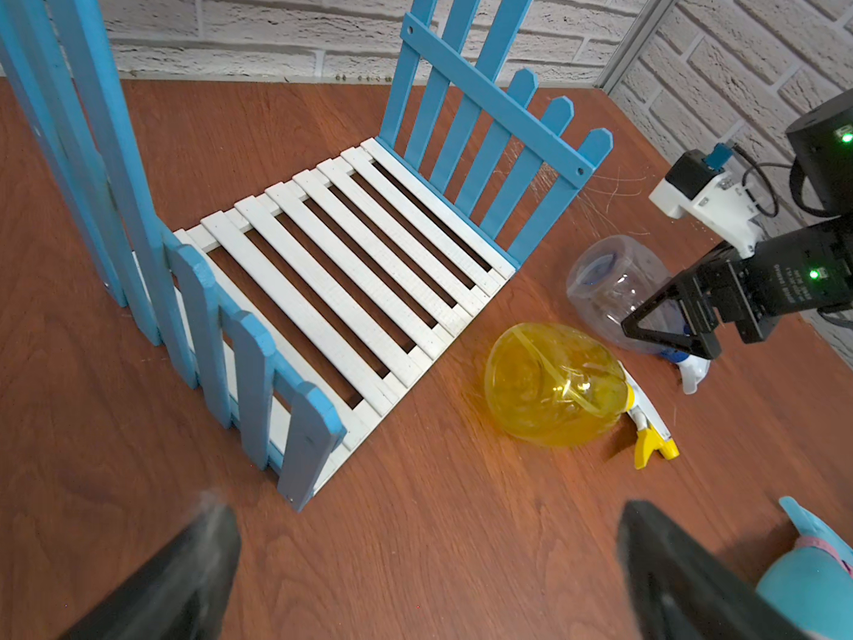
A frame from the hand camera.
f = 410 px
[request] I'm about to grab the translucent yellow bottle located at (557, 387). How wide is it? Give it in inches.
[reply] 4.3 inches
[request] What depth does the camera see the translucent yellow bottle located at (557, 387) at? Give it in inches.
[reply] 11.5 inches
